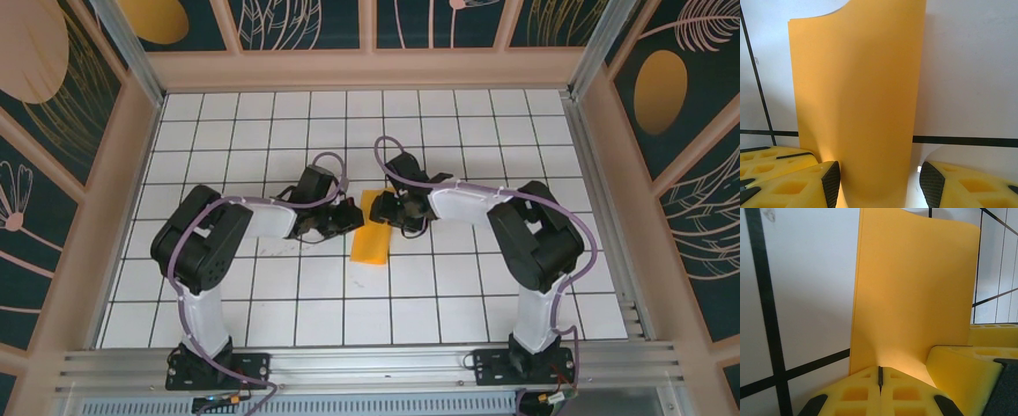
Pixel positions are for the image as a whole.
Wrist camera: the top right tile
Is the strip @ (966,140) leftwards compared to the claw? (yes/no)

No.

